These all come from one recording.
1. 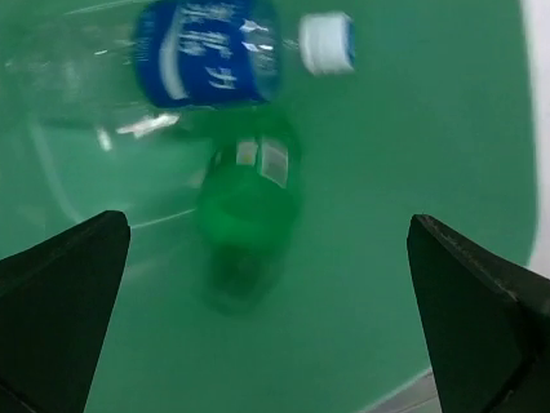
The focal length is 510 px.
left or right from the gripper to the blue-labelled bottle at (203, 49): Left
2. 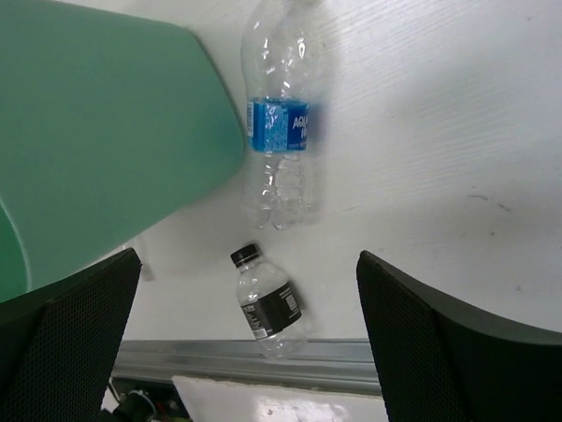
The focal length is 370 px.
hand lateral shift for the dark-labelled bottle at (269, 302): Right by 1.2 cm
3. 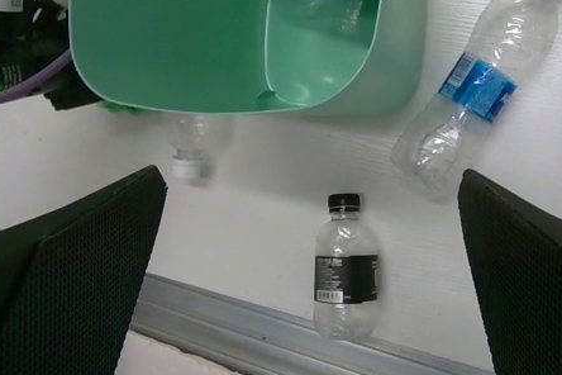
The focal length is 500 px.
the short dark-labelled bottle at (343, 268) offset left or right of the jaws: Right by 1.8 cm
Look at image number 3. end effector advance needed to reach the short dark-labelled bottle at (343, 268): 10.3 cm
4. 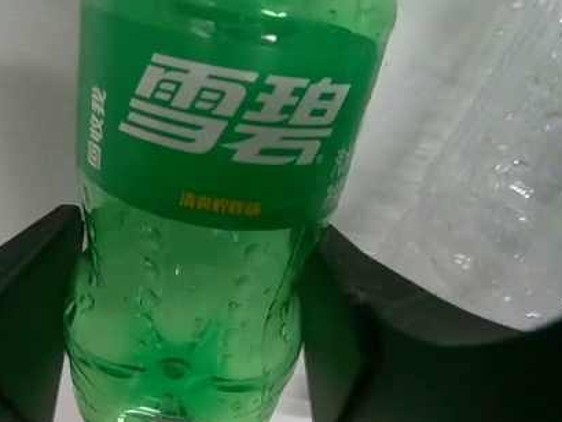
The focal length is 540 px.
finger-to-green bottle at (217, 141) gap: 6.0 cm
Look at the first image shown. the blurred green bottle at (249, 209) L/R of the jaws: Left
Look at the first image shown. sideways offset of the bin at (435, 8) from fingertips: Right by 7.1 cm
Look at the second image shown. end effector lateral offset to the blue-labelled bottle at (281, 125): Right by 2.1 cm
